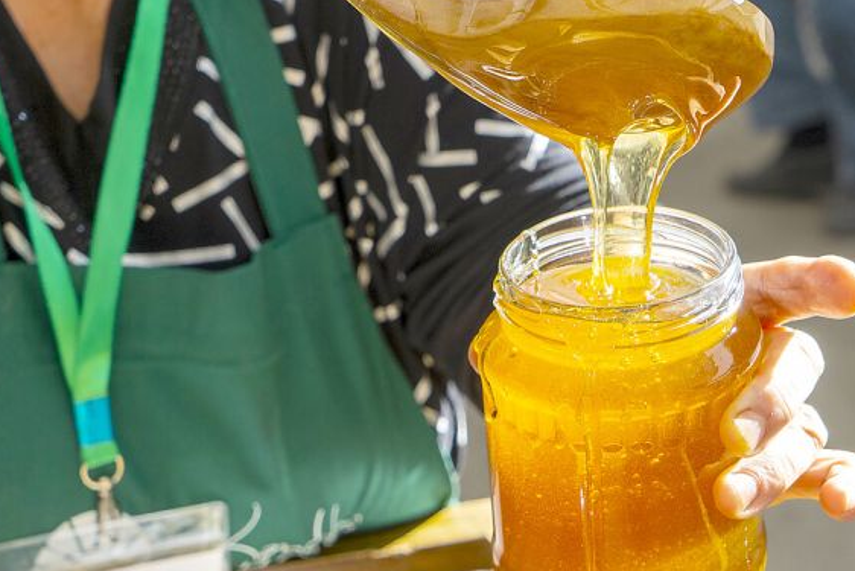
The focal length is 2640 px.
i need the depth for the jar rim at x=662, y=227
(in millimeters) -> Seen from the camera, the jar rim at x=662, y=227 lies at a depth of 796 millimeters.
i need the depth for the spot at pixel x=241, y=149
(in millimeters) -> Seen from the camera, the spot at pixel x=241, y=149 lies at a depth of 1085 millimeters.
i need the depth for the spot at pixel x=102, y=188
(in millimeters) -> Seen from the camera, the spot at pixel x=102, y=188 lies at a depth of 1049 millimeters.
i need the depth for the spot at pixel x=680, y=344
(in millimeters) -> Seen from the camera, the spot at pixel x=680, y=344 lies at a depth of 760 millimeters.
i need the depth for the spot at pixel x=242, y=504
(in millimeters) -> Seen from the camera, the spot at pixel x=242, y=504 lies at a depth of 1098 millimeters.
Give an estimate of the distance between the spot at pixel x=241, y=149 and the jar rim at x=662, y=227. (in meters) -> The Euclidean distance from the spot at pixel x=241, y=149 to the jar rim at x=662, y=227 measures 0.33 meters.
